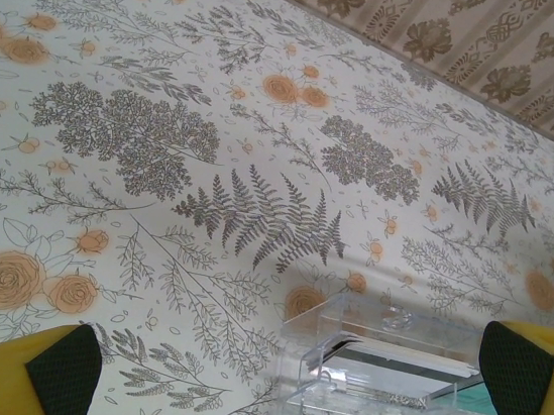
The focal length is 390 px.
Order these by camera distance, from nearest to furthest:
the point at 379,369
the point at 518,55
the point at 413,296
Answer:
the point at 379,369
the point at 413,296
the point at 518,55

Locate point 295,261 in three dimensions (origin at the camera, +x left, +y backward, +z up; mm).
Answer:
(-16, -343, -46)

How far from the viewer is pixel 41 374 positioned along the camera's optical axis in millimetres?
76

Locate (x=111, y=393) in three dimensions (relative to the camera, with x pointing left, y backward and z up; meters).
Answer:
(0.106, -0.254, -0.119)

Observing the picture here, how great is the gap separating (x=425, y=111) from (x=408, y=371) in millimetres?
366

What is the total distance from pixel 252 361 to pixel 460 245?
26.2 cm

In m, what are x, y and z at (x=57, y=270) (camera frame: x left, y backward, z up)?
(0.152, -0.273, -0.043)

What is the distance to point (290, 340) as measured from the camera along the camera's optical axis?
309 mm

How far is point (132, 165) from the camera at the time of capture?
32.7 centimetres

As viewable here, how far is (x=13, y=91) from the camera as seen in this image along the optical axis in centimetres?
31.8

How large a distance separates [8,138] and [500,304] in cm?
47.6

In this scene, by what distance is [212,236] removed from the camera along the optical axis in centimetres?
32.5

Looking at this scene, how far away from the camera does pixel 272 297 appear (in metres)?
0.32

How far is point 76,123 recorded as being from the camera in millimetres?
326

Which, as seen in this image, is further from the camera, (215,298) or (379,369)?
(215,298)

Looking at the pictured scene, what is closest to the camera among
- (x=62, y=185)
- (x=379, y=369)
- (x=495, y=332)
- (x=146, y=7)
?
(x=495, y=332)

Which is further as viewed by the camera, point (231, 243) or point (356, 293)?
point (356, 293)

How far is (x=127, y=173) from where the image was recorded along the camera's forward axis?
0.32 m

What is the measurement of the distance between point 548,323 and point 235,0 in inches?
20.09

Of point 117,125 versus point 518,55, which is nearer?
point 117,125

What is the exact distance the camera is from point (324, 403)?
29.8cm

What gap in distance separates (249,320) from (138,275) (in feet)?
0.30

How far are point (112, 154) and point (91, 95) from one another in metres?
0.06
